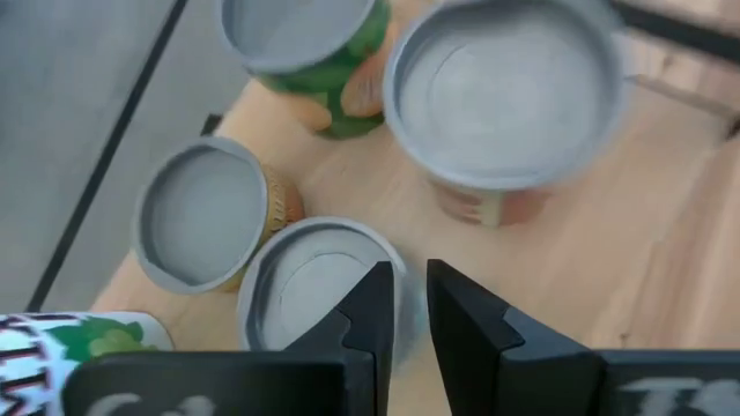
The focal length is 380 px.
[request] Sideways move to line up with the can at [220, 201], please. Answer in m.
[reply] 0.070 m left, approximately.
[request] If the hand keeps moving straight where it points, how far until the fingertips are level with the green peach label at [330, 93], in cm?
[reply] Roughly 4.8 cm.
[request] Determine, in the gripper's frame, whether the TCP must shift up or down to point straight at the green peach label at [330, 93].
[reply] Move up.
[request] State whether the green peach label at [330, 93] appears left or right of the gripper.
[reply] For the green peach label at [330, 93], it's left.
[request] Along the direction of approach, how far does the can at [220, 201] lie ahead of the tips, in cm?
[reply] The can at [220, 201]: 4.2 cm.
